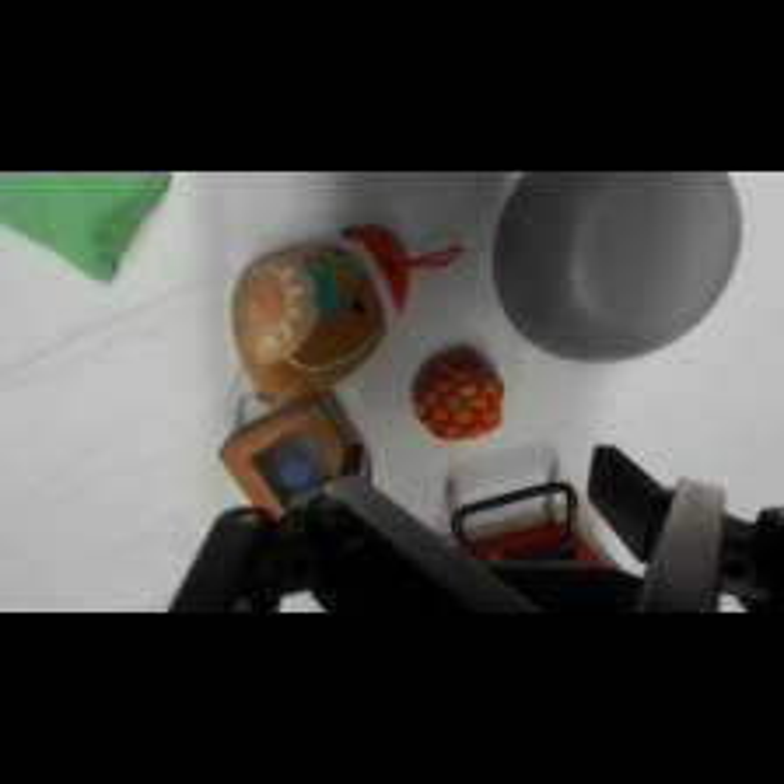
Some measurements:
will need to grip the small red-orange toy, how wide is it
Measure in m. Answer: 0.064
